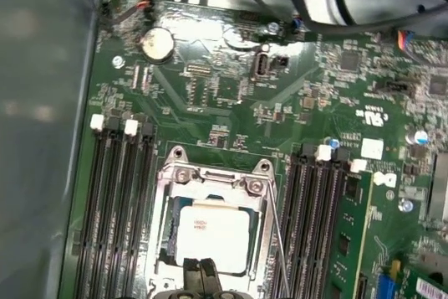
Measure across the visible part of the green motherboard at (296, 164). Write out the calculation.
Physical size ≈ 22.9 cm
Edge pixels: (78, 158), (442, 168)
Size in the image = √((442 - 78)² + (168 - 158)²) = 364 px
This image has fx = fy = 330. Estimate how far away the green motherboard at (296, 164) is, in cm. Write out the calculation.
Distance from the camera = focal length × physical size / size in the image = 330 × 22.9 / 364 = 20.8 cm
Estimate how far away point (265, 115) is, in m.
0.211
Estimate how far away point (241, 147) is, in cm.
21.1
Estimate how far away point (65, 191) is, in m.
0.204
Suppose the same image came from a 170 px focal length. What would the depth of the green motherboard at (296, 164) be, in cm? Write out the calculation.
Distance from the camera = focal length × physical size / size in the image = 170 × 22.9 / 364 = 10.7 cm
